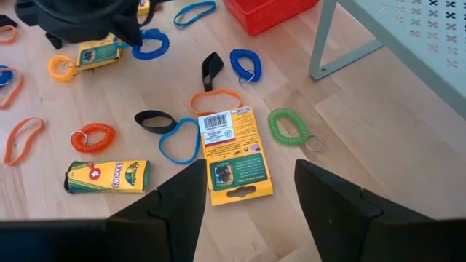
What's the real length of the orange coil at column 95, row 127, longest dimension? 6.0 centimeters
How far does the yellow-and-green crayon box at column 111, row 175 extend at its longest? 10.4 centimeters
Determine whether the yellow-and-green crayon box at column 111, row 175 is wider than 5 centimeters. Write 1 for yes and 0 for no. 0
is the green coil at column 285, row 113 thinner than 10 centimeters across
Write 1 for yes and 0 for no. 1
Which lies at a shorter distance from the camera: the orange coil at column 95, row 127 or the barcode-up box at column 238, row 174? the barcode-up box
